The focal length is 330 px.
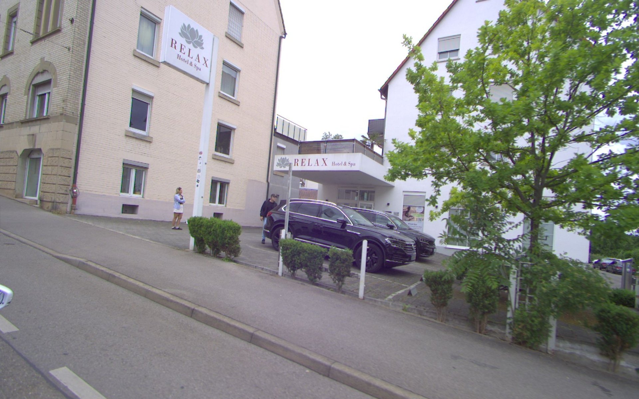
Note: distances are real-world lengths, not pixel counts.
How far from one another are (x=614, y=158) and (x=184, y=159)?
1562 cm

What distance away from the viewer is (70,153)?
38.7 ft

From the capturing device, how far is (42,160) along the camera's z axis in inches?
504

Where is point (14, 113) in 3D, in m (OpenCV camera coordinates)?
(-13.09, -3.89, 14.01)

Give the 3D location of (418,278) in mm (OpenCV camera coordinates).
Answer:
(2623, 1817, 8796)

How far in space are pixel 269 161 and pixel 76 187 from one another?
11.0m

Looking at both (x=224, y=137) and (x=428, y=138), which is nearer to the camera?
(x=428, y=138)

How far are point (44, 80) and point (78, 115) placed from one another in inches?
99.0

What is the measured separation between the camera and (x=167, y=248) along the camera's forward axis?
7.94m

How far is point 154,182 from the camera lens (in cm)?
1464

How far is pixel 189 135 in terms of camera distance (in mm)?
16045

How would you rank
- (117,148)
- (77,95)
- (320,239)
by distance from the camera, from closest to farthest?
1. (320,239)
2. (77,95)
3. (117,148)

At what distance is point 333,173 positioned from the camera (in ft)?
52.3

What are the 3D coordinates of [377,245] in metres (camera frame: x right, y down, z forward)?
(1.57, 0.99, 9.11)

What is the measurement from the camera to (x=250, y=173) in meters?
20.0

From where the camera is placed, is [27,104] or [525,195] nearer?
[525,195]

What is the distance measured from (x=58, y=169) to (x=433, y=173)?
12570 millimetres

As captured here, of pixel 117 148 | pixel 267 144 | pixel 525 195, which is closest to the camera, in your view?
pixel 525 195

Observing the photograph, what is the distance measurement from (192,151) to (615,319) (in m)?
16.3

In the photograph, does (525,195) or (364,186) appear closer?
(525,195)

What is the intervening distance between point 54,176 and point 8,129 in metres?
5.18

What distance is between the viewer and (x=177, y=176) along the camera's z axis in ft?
51.4

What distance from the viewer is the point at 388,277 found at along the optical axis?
28.0 feet
